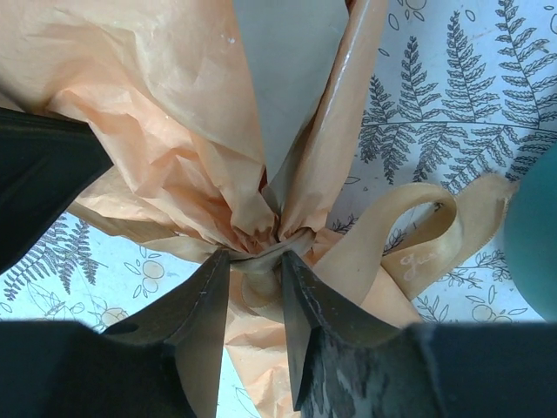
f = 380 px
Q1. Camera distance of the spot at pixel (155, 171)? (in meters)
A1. approx. 0.155 meters

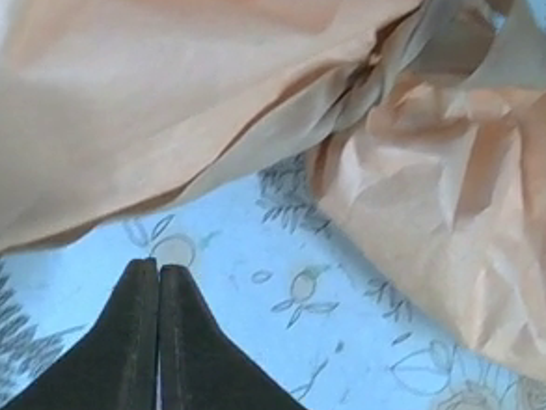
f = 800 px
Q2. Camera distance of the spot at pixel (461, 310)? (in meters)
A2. approx. 0.221 meters

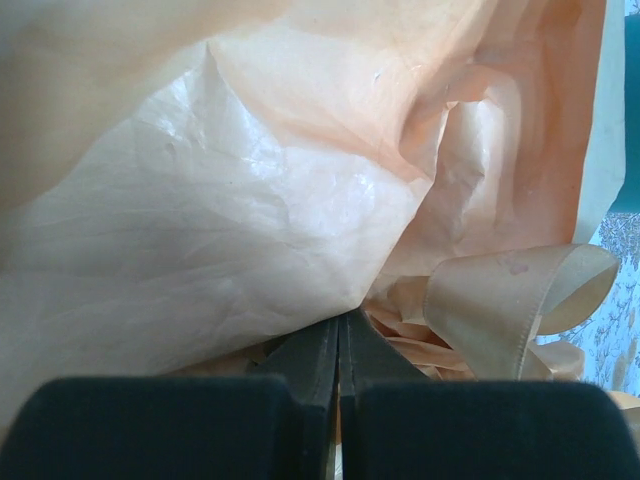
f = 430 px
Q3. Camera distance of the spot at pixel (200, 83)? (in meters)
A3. approx. 0.076 meters

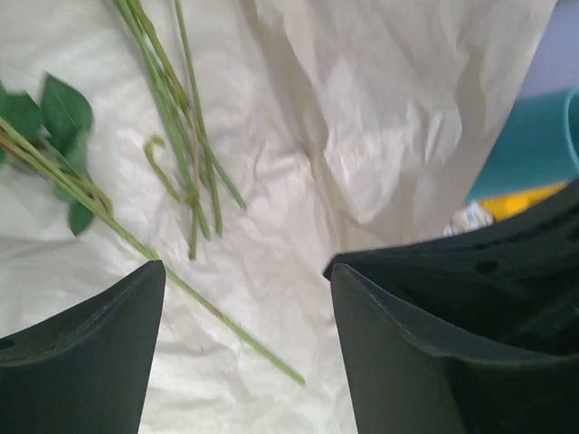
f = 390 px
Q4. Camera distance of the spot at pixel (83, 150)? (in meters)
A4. approx. 0.275 meters

